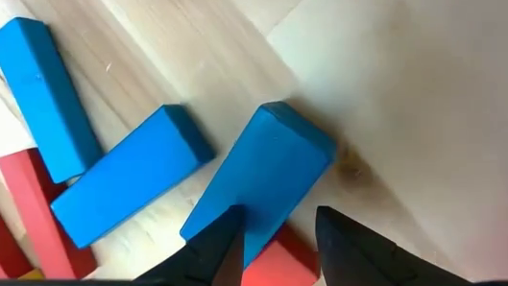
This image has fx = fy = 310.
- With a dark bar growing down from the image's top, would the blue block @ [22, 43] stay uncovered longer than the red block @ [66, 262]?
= no
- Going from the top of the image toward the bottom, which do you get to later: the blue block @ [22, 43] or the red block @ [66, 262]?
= the red block
